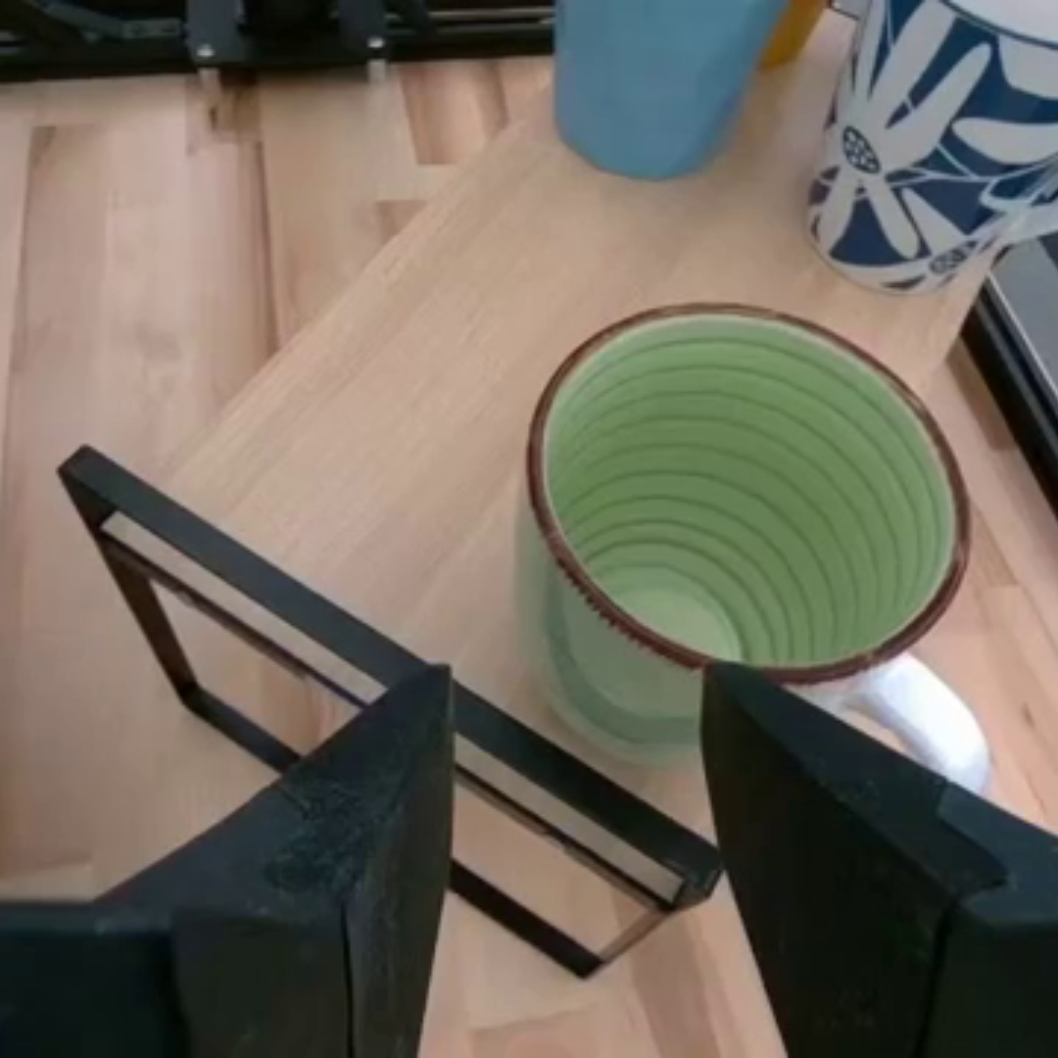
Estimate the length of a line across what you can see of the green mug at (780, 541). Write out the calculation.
Physical span ≈ 8.5 cm
Edges: (522, 521), (965, 556)
Span in the image = √((965 − 522)² + (556 − 521)²) = 444 px
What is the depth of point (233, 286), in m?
0.535
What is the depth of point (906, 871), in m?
0.064
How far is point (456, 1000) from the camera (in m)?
0.369
